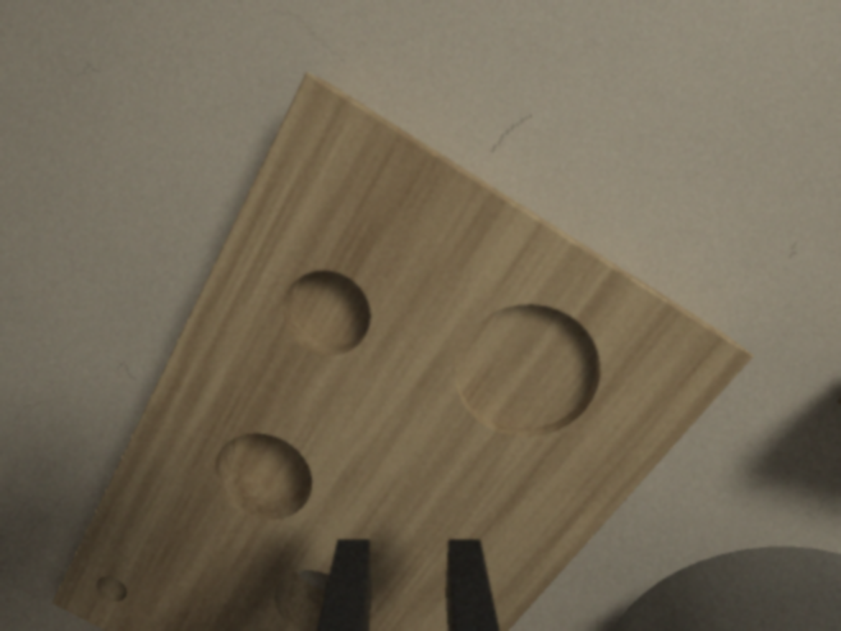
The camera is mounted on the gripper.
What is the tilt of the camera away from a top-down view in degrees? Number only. 18
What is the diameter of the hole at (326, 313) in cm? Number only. 2
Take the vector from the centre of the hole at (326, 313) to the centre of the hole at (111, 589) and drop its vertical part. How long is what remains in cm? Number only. 12
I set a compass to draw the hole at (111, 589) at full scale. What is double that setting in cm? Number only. 1
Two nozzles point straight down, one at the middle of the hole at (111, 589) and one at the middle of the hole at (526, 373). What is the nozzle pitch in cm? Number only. 15
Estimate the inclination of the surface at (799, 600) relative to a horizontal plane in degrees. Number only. 84
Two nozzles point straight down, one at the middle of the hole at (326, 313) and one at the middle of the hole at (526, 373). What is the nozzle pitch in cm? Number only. 5
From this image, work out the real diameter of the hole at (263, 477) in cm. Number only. 3
